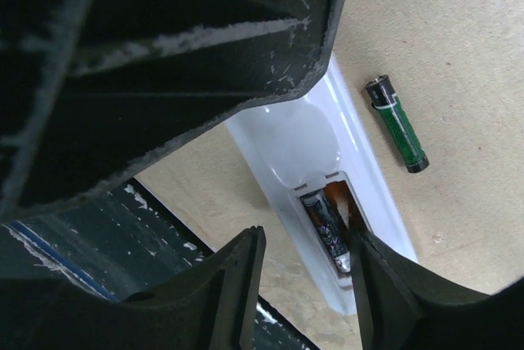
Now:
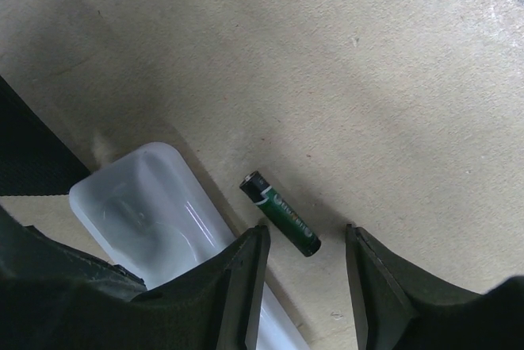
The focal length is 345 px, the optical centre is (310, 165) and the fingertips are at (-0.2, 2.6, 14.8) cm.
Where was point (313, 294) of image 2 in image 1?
[420, 214]
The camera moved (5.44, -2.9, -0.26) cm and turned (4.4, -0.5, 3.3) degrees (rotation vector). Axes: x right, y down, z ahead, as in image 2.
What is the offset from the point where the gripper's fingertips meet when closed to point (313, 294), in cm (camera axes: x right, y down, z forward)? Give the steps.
In image 1: (420, 214)
Lens distortion: small
Without the rotation = (420, 214) rotated by (-4.4, 0.5, -3.3) degrees = (428, 235)
Shift in x = 428 - 313 = 115 px
Pixels from centre = 428 - 310 = 118 px
Depth = (focal length · move right - pixels from centre · move ahead) / shift = (345 · 5.44 - 118 · (-0.26)) / 115 = (1876.8 - (-30.68)) / 115 = 1907.48 / 115 = 16.6 cm
Right of the camera = (x - centre x) · depth / focal length = (313 - 310) · 16.6 / 345 = 0.1 cm
Down from the camera = (y - centre y) · depth / focal length = (294 - 165) · 16.6 / 345 = 6.2 cm
Offset = (right, down, depth) - fingertips = (0.1, 6.2, 16.6) - (-0.2, 2.6, 14.8) = (0.3, 3.6, 1.8) cm
Would closing now pinch that exact spot? no
